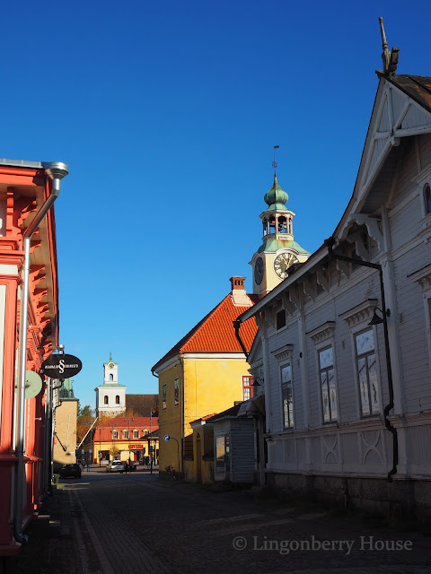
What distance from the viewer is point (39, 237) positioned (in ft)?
39.1

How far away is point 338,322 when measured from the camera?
16594 mm

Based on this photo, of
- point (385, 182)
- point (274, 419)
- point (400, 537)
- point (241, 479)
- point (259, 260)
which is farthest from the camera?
point (259, 260)

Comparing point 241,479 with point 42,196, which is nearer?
point 42,196

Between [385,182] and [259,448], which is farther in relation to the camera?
[259,448]

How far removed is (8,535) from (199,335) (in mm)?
30543

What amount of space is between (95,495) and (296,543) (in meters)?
20.1

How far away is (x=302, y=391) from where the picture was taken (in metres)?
19.0

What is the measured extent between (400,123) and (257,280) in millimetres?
38596

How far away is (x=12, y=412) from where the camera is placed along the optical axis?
948 centimetres

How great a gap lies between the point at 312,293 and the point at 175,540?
8323mm

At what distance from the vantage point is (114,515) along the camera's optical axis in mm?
18891

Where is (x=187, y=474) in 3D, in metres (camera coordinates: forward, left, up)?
(37.19, 1.59, -10.58)

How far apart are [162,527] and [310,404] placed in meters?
5.69

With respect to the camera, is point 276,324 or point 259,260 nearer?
point 276,324

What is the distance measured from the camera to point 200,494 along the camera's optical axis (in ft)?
87.9

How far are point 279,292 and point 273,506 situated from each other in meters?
6.25

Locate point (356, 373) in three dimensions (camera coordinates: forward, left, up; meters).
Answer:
(15.51, -3.30, -2.03)

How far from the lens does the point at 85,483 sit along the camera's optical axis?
43.3 m

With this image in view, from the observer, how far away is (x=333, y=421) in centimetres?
1677

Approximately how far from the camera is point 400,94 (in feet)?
39.3

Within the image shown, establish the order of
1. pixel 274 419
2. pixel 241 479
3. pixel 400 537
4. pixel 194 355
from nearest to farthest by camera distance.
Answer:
pixel 400 537 → pixel 274 419 → pixel 241 479 → pixel 194 355

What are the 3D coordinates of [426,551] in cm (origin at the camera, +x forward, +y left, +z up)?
(991, -315, -396)
